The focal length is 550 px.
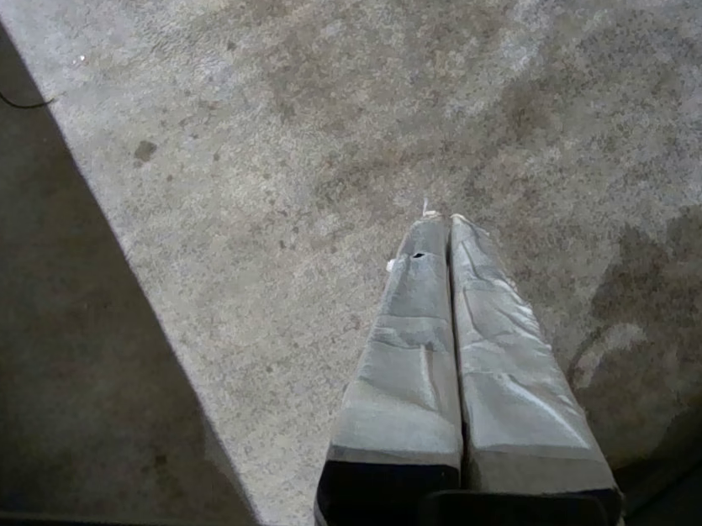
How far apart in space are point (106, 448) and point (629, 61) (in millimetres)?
668

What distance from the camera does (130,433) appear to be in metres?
0.593

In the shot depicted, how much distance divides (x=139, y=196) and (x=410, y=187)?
0.278 m

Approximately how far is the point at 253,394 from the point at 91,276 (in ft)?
0.687

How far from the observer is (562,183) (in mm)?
525

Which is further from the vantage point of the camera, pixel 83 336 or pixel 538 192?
pixel 83 336

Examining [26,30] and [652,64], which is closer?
[652,64]

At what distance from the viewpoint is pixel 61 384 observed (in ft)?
1.962

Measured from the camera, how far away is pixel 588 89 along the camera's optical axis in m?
0.515

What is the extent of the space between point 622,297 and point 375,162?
0.929ft

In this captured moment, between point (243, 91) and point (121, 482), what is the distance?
0.433m

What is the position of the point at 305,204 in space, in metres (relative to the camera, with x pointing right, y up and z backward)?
(-0.045, 0.059, -0.555)

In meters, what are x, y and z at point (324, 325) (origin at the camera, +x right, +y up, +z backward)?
(-0.026, -0.064, -0.561)

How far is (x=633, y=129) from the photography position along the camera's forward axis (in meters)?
0.513

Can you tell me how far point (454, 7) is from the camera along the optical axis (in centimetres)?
52.5

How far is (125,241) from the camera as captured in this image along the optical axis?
579 mm

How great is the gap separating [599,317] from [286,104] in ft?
1.250

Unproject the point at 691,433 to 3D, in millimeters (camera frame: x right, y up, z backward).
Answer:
(348, -175, -527)

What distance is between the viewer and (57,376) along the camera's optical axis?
1.962 feet

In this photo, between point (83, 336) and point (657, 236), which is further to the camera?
point (83, 336)

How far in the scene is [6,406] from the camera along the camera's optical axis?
60.7 cm
